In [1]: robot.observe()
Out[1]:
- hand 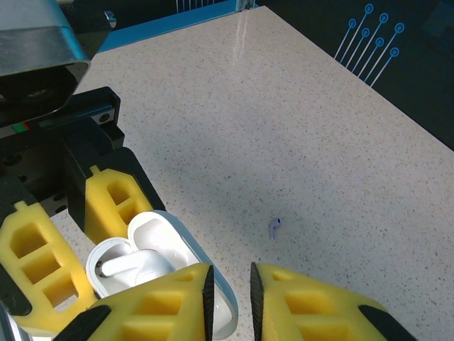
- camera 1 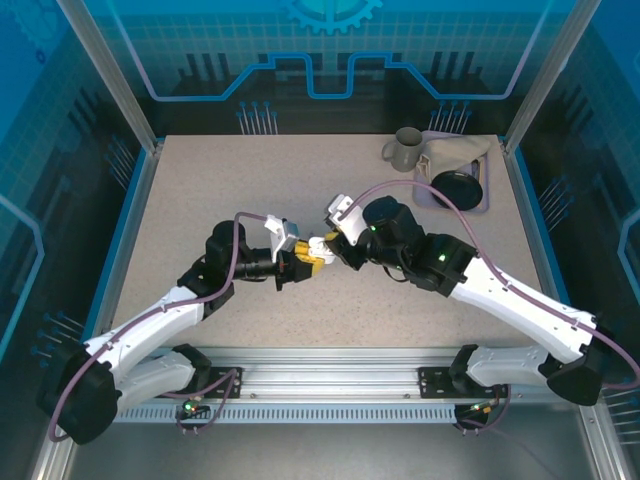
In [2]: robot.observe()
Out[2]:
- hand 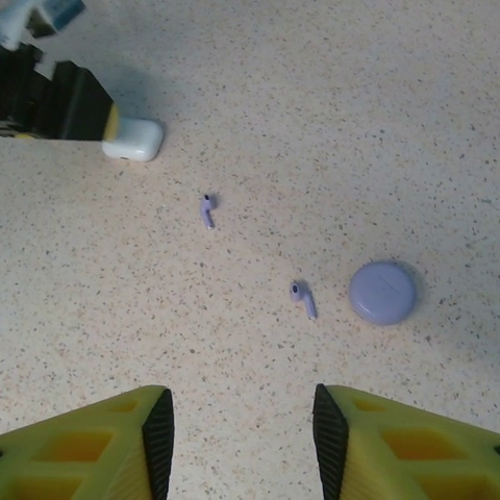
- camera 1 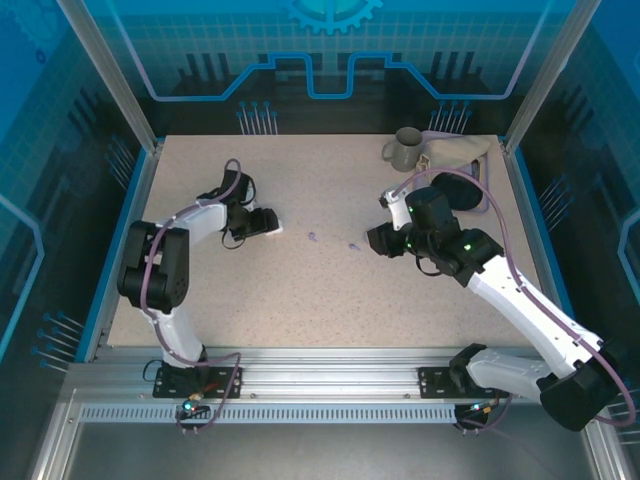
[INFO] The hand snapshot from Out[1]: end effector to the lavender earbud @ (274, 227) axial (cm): 26.1
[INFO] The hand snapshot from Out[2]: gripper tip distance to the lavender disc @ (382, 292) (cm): 23.5
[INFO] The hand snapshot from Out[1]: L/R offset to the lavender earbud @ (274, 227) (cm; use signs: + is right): 6.6
